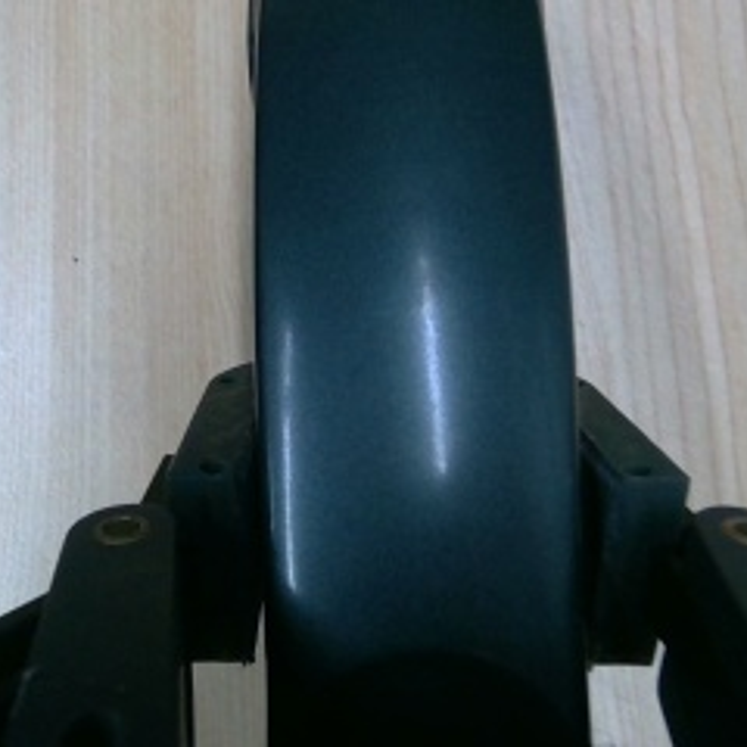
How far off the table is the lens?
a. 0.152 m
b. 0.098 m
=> a
